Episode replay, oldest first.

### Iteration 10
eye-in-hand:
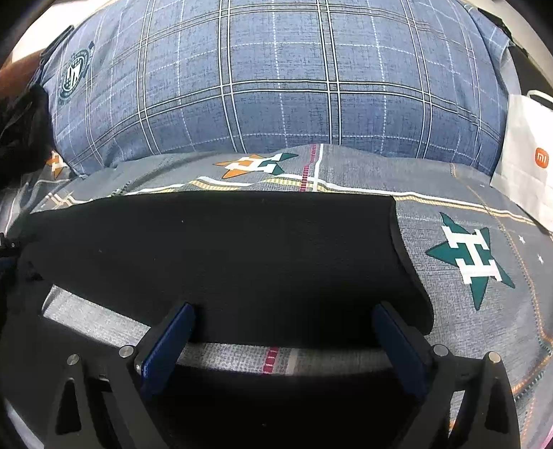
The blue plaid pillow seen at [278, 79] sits 27 cm from the camera.
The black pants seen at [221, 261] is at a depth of 13 cm.

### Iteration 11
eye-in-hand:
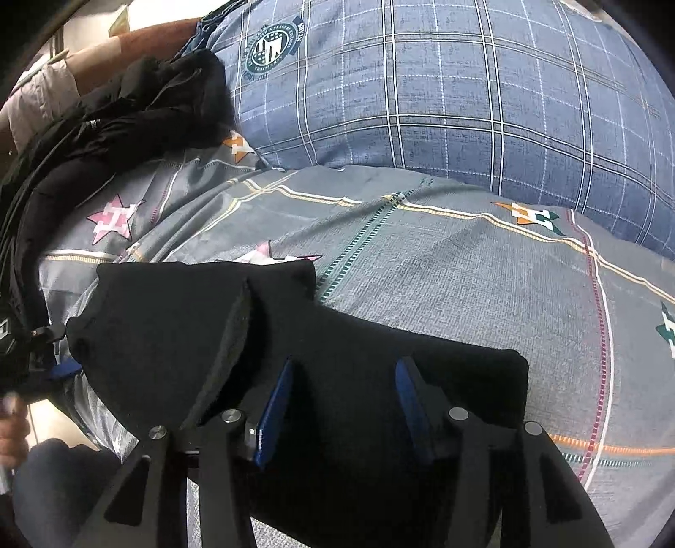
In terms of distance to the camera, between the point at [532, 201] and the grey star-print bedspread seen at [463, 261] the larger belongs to the point at [532, 201].
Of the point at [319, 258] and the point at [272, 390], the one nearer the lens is the point at [272, 390].
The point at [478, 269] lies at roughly 18 cm from the camera.
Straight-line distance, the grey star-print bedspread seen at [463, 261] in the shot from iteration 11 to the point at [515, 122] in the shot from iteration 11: 27 cm.

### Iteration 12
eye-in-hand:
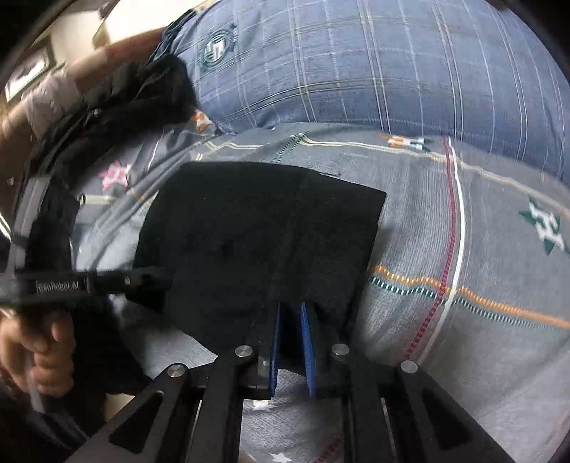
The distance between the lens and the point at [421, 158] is 23 cm.
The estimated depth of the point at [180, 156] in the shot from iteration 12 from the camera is 42 cm.
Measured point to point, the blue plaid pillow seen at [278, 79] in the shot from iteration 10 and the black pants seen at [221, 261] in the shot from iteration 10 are 28 cm apart.
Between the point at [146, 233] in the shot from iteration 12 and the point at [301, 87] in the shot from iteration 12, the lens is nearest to the point at [146, 233] in the shot from iteration 12.
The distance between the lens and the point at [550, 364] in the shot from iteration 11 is 12 cm.
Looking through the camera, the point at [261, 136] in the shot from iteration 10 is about 32 cm away.
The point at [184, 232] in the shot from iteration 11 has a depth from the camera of 30 cm.
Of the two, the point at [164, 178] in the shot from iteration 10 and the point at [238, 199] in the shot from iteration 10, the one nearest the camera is the point at [238, 199] in the shot from iteration 10.
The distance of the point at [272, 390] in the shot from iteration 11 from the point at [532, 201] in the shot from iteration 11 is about 42 cm.
